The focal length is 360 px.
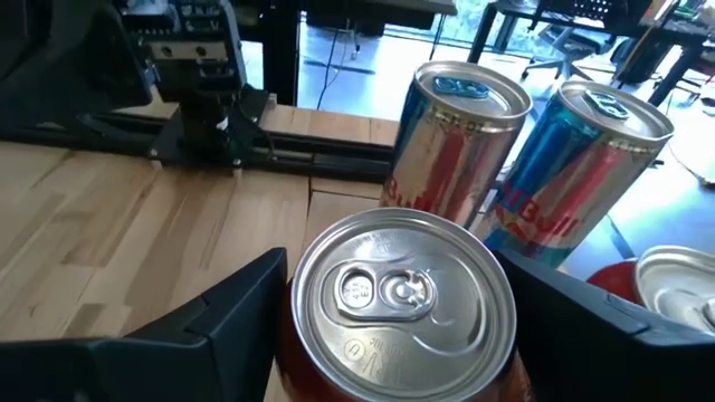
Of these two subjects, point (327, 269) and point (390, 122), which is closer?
point (327, 269)

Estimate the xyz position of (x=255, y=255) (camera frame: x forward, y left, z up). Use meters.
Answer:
(0.412, 0.125, -0.061)

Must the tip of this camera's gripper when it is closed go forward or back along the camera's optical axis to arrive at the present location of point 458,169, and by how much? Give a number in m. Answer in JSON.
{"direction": "forward", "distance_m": 0.045}

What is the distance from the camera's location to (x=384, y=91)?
2520mm

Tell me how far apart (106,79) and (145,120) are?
35.7cm

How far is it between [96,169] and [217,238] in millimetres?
201

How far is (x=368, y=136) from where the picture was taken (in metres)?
0.618

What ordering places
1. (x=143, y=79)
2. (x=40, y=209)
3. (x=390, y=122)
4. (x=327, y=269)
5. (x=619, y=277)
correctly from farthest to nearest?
(x=390, y=122) > (x=40, y=209) > (x=143, y=79) > (x=619, y=277) > (x=327, y=269)

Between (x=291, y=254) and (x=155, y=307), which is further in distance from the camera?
(x=291, y=254)

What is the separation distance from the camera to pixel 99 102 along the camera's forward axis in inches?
8.36

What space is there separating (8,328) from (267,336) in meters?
0.378

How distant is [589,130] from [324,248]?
0.423ft

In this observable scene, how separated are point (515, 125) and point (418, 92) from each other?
0.042 metres

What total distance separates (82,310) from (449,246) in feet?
1.259

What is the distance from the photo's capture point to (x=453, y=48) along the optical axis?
3191 mm

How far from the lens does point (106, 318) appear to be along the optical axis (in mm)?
333

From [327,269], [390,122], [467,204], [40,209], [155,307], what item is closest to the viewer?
[327,269]

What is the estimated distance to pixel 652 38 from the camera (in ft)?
6.281

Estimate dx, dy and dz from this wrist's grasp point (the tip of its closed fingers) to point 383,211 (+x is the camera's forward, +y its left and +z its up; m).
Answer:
(-0.007, 0.005, 0.016)

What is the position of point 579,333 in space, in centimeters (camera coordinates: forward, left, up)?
(6.8, -4.1, -2.5)

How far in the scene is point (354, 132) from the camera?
0.620 m

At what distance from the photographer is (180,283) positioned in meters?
0.372

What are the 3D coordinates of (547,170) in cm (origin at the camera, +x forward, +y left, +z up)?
(16.9, -8.6, 1.5)

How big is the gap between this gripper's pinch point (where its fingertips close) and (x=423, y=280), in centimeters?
2.0

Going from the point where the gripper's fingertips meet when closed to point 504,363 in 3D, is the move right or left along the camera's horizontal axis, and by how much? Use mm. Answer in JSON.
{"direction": "right", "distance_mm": 19}

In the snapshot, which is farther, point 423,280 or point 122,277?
point 122,277

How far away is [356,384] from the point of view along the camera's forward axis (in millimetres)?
72
